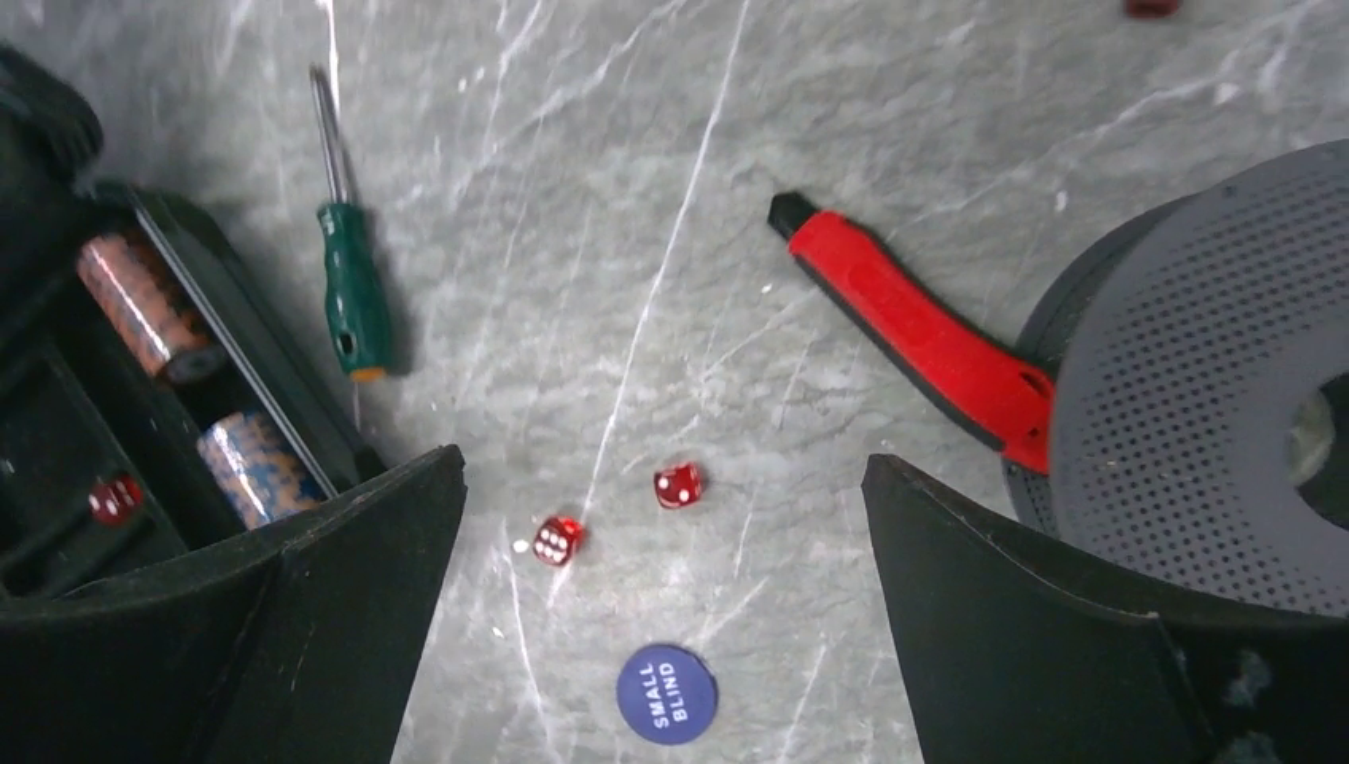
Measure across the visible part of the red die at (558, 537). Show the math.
Actual span ≈ 2.3 cm
Opposite edges: (546, 563), (568, 517)
Apparent span = √((568 - 546)² + (563 - 517)²) = 51 px
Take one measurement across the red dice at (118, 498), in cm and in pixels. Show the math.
Actual span ≈ 2.7 cm
Opposite edges: (90, 510), (141, 490)
Apparent span = √((141 - 90)² + (510 - 490)²) = 55 px
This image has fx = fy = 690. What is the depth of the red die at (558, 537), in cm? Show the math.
Depth = focal length · actual span / apparent span = 690 · 2.3 / 51 = 31.1 cm
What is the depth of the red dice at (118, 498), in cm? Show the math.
Depth = focal length · actual span / apparent span = 690 · 2.7 / 55 = 33.9 cm
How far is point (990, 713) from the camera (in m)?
0.087
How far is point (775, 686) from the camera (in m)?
0.320
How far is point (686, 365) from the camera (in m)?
0.322
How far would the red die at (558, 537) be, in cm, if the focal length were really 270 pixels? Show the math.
Depth = focal length · actual span / apparent span = 270 · 2.3 / 51 = 12.2 cm
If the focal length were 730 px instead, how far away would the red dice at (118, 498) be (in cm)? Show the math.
Depth = focal length · actual span / apparent span = 730 · 2.7 / 55 = 35.8 cm
